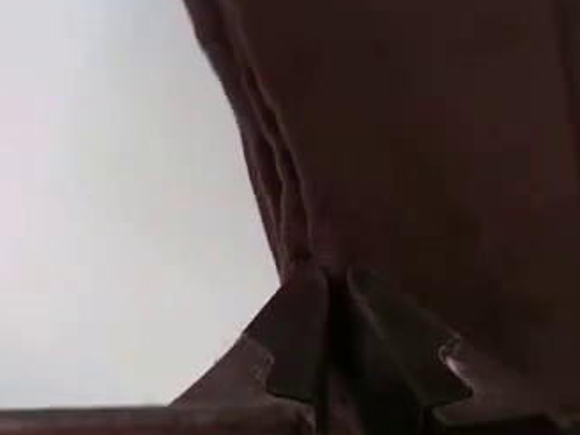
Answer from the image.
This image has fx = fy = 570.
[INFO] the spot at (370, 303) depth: 0.087m.
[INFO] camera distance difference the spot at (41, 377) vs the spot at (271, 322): 0.197m.
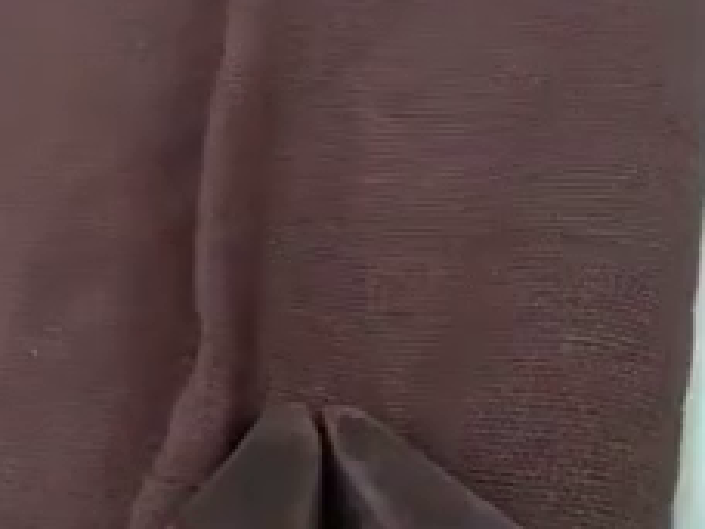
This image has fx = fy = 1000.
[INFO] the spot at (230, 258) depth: 0.124m.
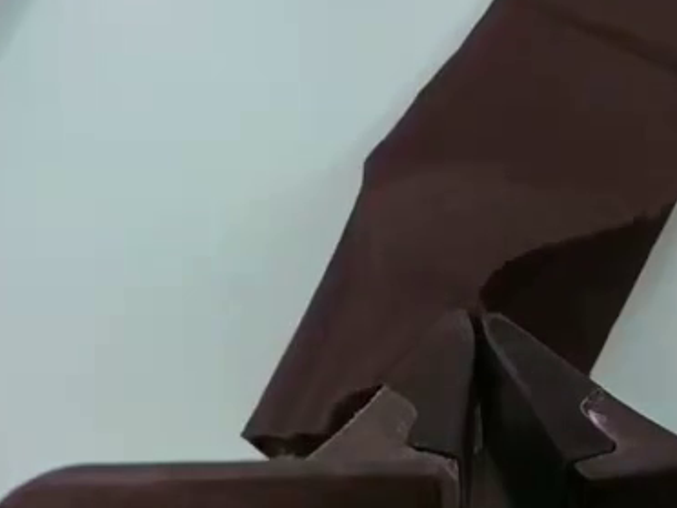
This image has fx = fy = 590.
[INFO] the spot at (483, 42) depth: 0.287m.
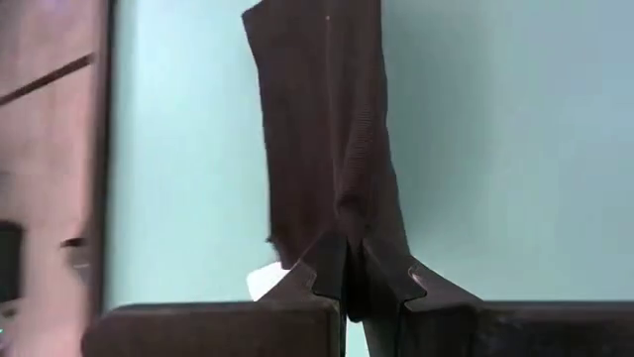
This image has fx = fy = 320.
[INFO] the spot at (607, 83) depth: 0.188m.
